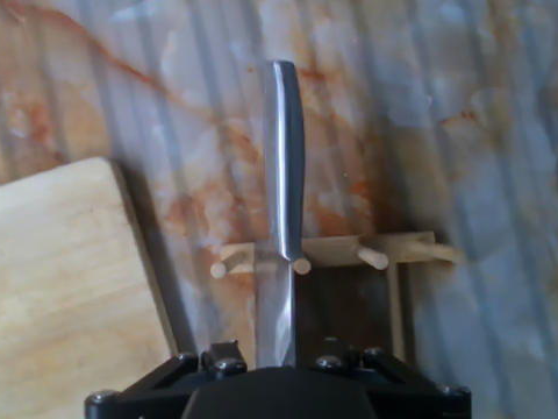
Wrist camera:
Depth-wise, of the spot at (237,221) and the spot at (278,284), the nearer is the spot at (278,284).
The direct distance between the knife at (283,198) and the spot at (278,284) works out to 5.2 centimetres.
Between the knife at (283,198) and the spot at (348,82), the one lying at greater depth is the spot at (348,82).
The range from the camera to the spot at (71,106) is 39.9 centimetres.
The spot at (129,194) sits 39.8 centimetres from the camera.
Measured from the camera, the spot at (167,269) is 39.6 centimetres away.
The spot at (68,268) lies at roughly 37.9 centimetres from the camera.
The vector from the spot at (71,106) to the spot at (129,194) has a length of 8.0 centimetres.
